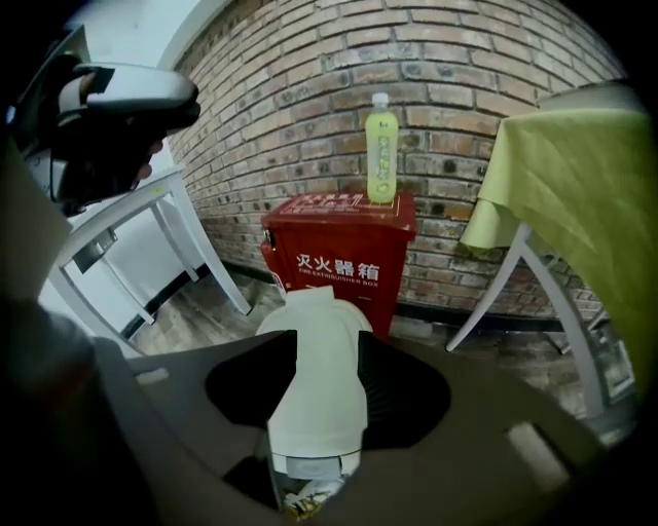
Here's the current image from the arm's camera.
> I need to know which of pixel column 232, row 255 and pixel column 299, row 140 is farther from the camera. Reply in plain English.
That would be pixel column 232, row 255.
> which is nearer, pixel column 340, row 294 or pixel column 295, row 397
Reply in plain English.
Should be pixel column 295, row 397.
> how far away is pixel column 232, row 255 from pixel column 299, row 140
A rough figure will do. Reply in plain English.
Just about 91 cm.
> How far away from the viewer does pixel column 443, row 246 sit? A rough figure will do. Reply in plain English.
Pixel column 443, row 246 sits about 41 cm away.
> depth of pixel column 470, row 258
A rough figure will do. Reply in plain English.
The camera is 39 cm from pixel column 470, row 258.
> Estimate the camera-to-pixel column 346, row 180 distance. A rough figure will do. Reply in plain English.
Estimated at 42 cm.
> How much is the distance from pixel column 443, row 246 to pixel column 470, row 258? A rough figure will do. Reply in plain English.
roughly 10 cm
